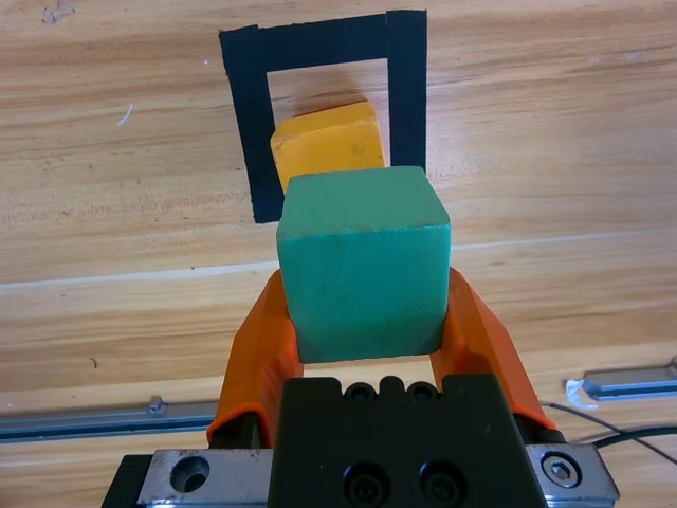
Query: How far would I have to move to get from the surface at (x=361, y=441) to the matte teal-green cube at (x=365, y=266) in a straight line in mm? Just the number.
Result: 43
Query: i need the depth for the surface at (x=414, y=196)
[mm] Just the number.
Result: 108
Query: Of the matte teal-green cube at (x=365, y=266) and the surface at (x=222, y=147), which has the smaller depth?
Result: matte teal-green cube at (x=365, y=266)
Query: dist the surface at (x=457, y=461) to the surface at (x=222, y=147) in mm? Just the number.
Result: 207
